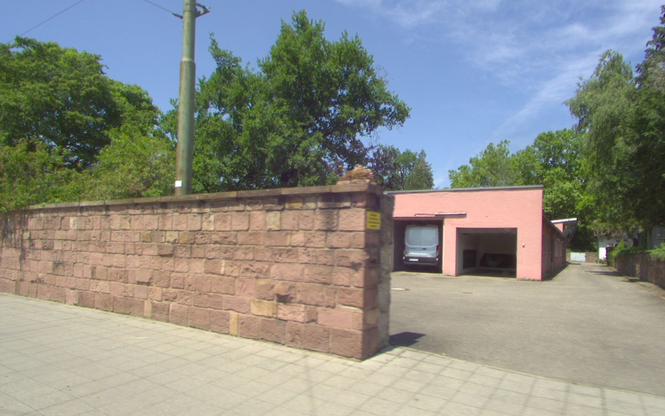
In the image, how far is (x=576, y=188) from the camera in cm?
7139

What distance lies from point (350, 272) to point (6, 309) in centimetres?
675

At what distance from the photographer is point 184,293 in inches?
248

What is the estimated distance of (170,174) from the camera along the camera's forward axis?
34.7 feet

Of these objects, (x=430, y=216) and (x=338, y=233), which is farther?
(x=430, y=216)

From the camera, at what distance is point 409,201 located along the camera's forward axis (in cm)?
2087

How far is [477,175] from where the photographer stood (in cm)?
7562

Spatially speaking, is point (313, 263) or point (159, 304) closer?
point (313, 263)

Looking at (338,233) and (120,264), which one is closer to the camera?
(338,233)

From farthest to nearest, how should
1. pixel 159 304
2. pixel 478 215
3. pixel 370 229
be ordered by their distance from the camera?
pixel 478 215
pixel 159 304
pixel 370 229

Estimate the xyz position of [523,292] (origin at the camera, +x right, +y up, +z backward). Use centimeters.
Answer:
(649, -277, -1354)

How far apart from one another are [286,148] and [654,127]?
57.8 feet

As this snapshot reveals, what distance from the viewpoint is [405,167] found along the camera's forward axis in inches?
2496

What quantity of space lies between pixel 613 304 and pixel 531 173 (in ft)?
232

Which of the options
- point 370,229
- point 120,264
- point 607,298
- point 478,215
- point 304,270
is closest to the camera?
point 370,229

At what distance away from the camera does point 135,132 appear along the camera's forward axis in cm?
1114

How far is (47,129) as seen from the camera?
67.5 ft

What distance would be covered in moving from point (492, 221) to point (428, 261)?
396 cm

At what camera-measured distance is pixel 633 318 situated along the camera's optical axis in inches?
323

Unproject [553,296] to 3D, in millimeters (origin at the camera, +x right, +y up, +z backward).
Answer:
(7108, -2719, -12738)

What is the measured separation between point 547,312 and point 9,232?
12.6 m

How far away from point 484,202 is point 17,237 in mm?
17151

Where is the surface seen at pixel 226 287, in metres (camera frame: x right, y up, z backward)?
(-1.50, -1.09, -5.79)
